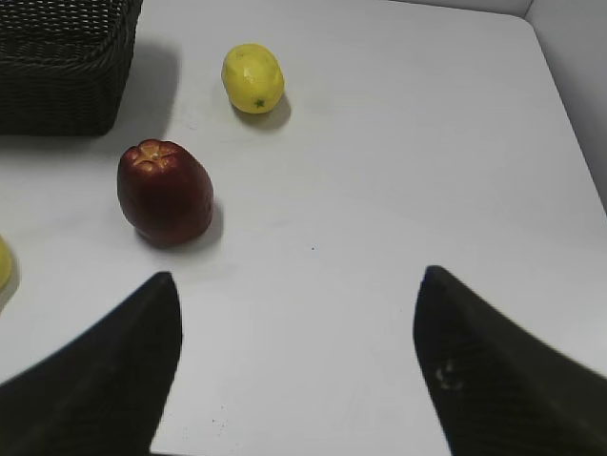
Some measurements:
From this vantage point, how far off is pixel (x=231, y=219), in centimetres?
Looks like 40.4 cm.
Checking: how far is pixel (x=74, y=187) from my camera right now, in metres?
Approximately 0.413 m.
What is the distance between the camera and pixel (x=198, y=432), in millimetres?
Its depth is about 306 mm.
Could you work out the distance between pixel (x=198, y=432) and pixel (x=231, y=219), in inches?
About 6.6 in.
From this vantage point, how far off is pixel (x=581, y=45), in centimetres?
Close to 53.6 cm.
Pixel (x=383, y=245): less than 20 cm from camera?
Nope.
